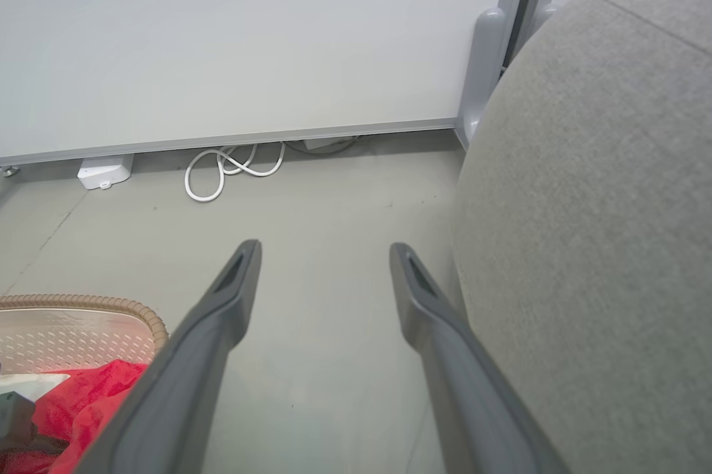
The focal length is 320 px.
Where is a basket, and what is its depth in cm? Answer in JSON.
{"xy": [40, 302], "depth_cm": 28.1}
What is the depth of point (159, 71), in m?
0.491
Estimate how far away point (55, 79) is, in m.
0.502
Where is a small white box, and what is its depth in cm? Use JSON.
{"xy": [102, 174], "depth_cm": 63.3}
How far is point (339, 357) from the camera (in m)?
0.379
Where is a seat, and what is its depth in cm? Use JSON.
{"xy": [620, 230], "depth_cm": 11.6}
